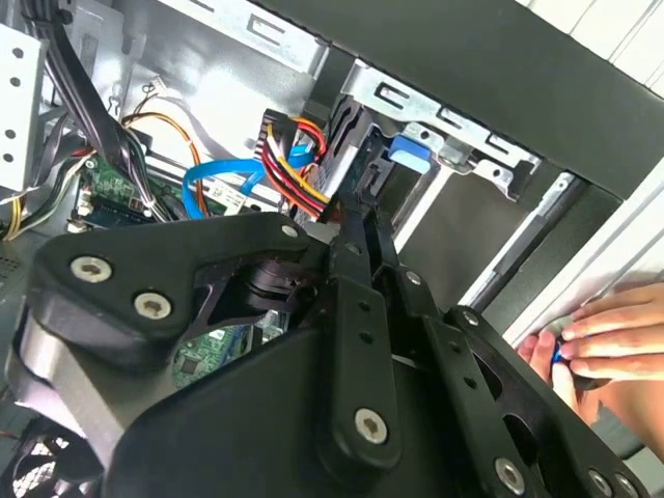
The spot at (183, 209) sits 0.268 m from the camera.
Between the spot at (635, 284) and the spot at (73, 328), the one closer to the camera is the spot at (73, 328).
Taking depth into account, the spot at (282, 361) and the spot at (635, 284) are 0.464 m apart.
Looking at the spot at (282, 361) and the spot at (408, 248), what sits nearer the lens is the spot at (282, 361).
